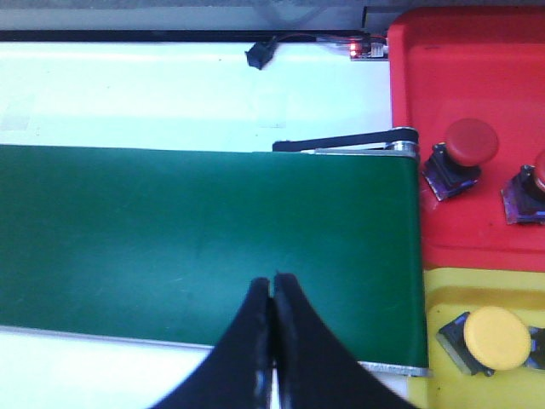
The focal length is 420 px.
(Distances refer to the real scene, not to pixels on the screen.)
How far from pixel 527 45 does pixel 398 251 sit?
0.932ft

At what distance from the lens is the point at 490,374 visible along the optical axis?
28.5 centimetres

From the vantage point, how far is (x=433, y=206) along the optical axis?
0.38 metres

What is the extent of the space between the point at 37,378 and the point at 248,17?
1.298 ft

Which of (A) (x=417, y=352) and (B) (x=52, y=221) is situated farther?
(B) (x=52, y=221)

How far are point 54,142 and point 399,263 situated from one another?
0.36 m

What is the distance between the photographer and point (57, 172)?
34.6 centimetres

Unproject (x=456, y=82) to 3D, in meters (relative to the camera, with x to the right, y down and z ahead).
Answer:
(0.186, -0.112, 0.420)

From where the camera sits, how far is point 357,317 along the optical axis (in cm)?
28.0

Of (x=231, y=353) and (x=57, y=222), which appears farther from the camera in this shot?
(x=57, y=222)

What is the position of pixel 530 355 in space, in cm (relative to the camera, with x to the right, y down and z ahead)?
(18.5, 11.4, 29.9)

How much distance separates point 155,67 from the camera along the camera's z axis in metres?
0.47

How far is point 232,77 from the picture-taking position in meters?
0.45

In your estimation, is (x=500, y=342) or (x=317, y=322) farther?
(x=500, y=342)

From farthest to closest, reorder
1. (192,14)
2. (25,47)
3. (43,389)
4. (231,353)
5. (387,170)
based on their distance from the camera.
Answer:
1. (25,47)
2. (192,14)
3. (43,389)
4. (387,170)
5. (231,353)

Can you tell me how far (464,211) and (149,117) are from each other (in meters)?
0.32

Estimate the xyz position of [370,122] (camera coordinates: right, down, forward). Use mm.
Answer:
(99, -71, 414)

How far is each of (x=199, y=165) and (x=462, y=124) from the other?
0.20 metres

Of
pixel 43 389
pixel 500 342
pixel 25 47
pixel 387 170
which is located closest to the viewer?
pixel 500 342

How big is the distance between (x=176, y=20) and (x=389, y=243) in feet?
1.10

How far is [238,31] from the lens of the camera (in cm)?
46.9

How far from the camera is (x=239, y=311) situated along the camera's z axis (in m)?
0.09

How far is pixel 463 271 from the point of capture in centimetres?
32.4
